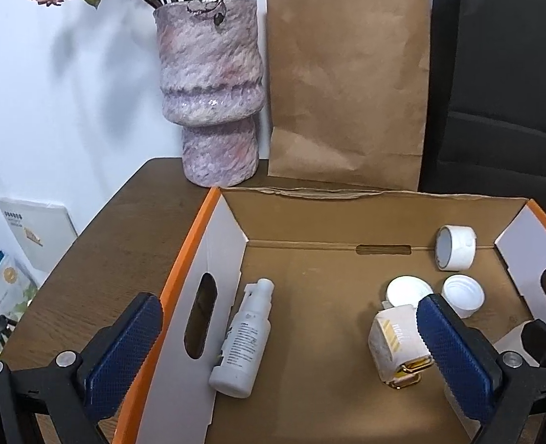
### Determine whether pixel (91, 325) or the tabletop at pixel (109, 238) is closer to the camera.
pixel (91, 325)

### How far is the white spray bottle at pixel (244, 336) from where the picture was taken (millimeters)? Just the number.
192

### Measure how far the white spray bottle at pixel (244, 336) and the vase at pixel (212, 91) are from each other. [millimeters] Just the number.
248

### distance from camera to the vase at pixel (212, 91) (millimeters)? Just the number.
302

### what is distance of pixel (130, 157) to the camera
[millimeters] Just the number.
517

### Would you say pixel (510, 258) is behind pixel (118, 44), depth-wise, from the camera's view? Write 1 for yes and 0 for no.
0

